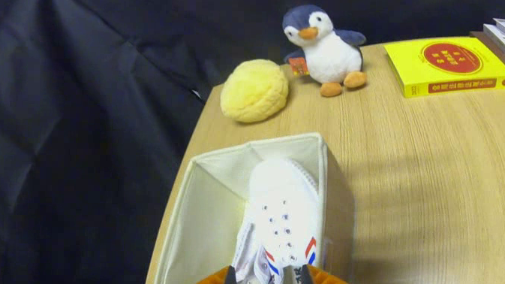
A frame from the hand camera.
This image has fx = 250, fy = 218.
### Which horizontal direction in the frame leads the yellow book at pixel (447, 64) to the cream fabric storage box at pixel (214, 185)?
left

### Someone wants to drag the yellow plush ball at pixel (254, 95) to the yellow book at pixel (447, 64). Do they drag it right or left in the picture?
right

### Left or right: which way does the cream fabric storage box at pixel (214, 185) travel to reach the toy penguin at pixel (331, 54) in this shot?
right

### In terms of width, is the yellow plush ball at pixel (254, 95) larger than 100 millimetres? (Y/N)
Y.

